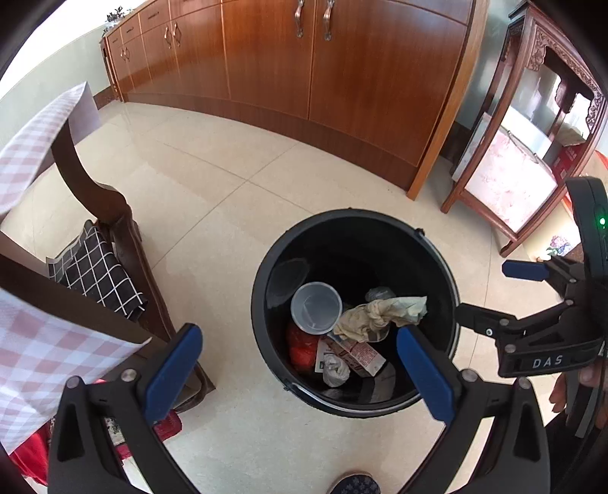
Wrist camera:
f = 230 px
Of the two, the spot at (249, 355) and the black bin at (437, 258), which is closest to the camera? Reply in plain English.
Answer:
Between the spot at (249, 355) and the black bin at (437, 258), the one closer to the camera is the black bin at (437, 258).
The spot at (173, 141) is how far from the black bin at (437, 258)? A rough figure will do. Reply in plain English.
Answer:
Taking depth into account, the black bin at (437, 258) and the spot at (173, 141) are 103 cm apart.
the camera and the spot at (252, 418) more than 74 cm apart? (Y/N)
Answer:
N
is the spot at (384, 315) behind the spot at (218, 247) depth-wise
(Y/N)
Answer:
N
